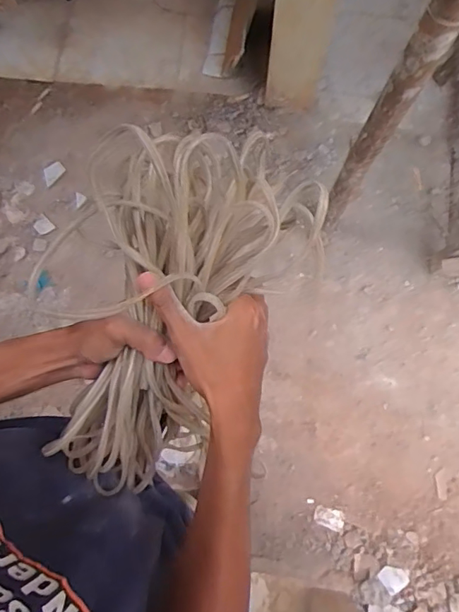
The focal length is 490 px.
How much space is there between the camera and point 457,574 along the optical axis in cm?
143.9

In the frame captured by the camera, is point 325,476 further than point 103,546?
Yes

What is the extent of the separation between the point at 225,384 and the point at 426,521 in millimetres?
1424

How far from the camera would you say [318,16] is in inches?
67.41

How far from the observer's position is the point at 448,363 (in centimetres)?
174.8

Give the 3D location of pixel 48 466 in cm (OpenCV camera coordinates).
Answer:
(-17.7, 15.7, 47.5)

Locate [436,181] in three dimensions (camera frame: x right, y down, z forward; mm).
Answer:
(824, -496, 1940)

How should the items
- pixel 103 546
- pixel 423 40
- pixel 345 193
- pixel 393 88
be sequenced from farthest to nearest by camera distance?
pixel 345 193, pixel 393 88, pixel 423 40, pixel 103 546

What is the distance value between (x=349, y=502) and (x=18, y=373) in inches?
53.30

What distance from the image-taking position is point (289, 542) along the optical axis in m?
1.513

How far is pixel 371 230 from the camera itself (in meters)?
1.908

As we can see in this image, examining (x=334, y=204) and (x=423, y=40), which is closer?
(x=423, y=40)

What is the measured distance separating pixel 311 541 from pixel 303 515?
0.258 feet

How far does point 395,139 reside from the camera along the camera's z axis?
2080 millimetres

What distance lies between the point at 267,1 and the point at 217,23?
0.444 meters

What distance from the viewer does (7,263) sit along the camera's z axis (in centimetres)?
203.3

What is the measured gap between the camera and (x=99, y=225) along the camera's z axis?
2.027 m

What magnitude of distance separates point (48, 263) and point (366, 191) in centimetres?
132.2

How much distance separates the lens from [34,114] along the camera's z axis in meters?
2.343

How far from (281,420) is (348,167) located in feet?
2.769

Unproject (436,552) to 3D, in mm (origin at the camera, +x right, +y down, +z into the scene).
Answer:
(629, 749, 1481)

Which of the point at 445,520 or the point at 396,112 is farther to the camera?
the point at 445,520

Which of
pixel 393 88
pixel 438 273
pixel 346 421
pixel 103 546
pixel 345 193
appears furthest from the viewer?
pixel 438 273
